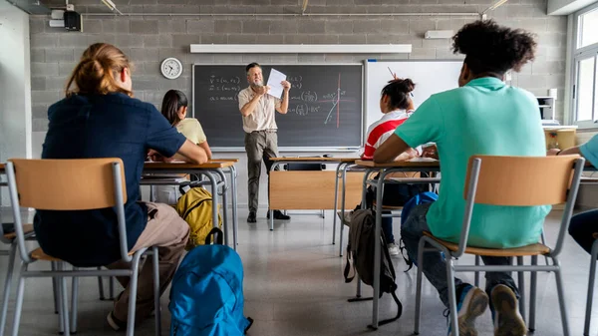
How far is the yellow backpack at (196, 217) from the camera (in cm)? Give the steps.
Endpoints: (187, 189), (204, 243)
Physical size ≈ 31.7 cm
Apparent size = √((204 - 187)² + (243 - 189)²) = 57 px
Focal length ≈ 430 px
Distance from the camera = focal length × physical size / apparent size = 430 × 31.7 / 57 = 239.1 cm
